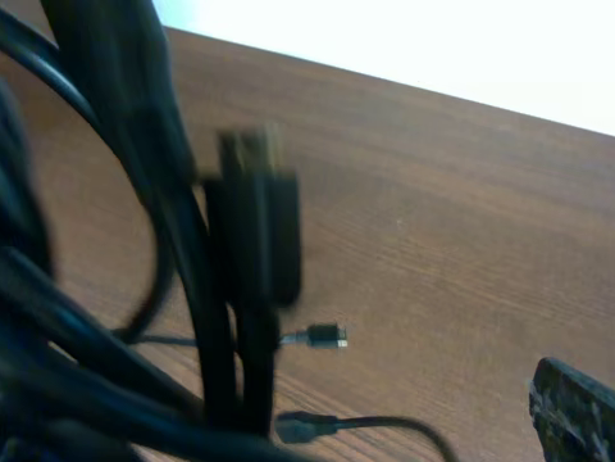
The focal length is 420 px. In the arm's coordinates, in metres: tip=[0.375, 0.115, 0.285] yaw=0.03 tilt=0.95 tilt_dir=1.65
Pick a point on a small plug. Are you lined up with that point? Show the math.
Small plug: pixel (300, 425)
Going straight down, the gripper lands at: (355, 442)
Error right in the picture ~ -0.049 m
Error up in the picture ~ 0.013 m
Picture right, in the arm's axes = (cos(yaw), sin(yaw)) = (cos(0.03), sin(0.03)) = (1.000, 0.030)
Picture up, in the arm's axes = (-sin(yaw), cos(yaw)) = (-0.030, 1.000)
Move = error right * picture right + error up * picture up = -0.049 * (1.000, 0.030) + 0.013 * (-0.030, 1.000) = (-0.049, 0.012) m
New position = tip + move = (0.375, 0.115) + (-0.049, 0.012) = (0.326, 0.127) m
Distance to move = sqrt((-0.049)**2 + 0.012**2) = 0.050 m
Lined up (within 0.02 m)? 0.050 >= 0.02, so no
